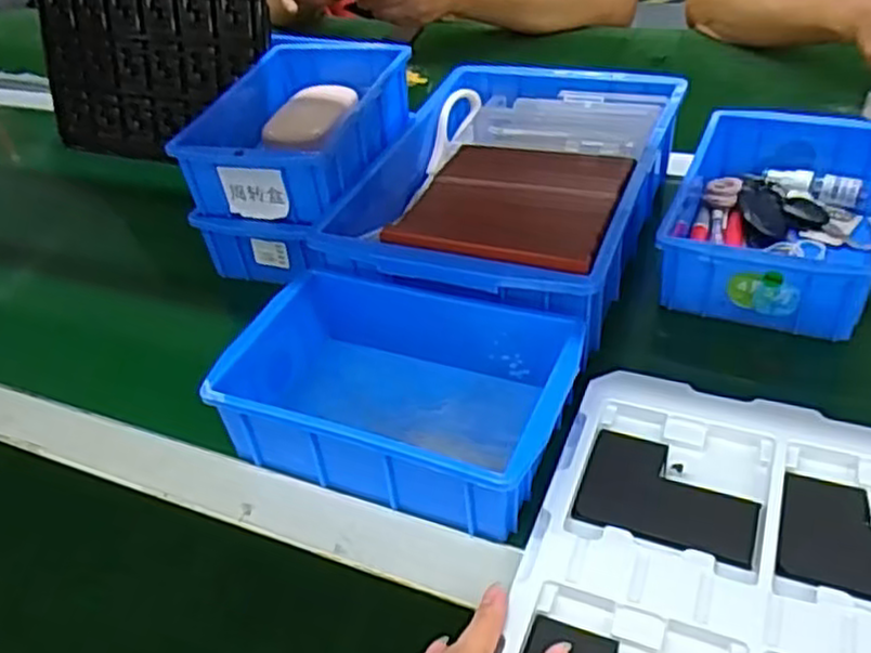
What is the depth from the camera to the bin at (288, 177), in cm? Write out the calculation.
Opposite edges: (208, 215), (392, 44)
Physical size across the view ~ 21.4 cm
Size in pixels = sqrt((392 - 208)**2 + (215 - 44)**2) = 251 px
Focal length ~ 770 px
Depth = focal length * physical size / size in pixels = 770 * 21.4 / 251 = 65.6 cm
